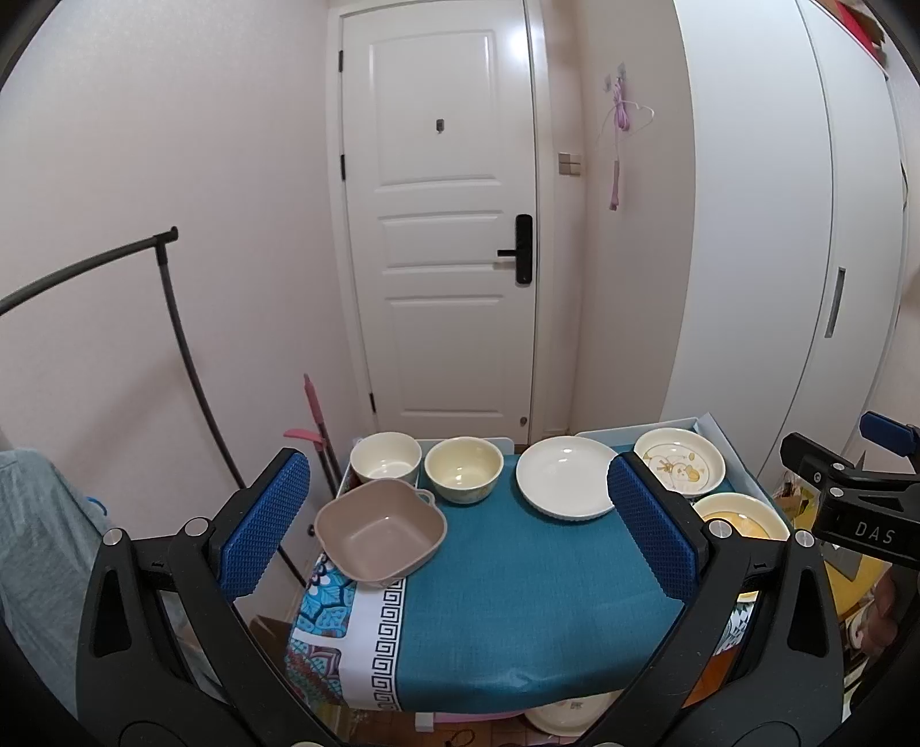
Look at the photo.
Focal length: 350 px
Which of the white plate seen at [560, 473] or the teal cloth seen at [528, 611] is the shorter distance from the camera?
The teal cloth is closer.
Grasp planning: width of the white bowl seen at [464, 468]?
My estimate is 11.5 cm.
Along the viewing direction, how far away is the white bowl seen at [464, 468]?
Looks like 53.9 cm.
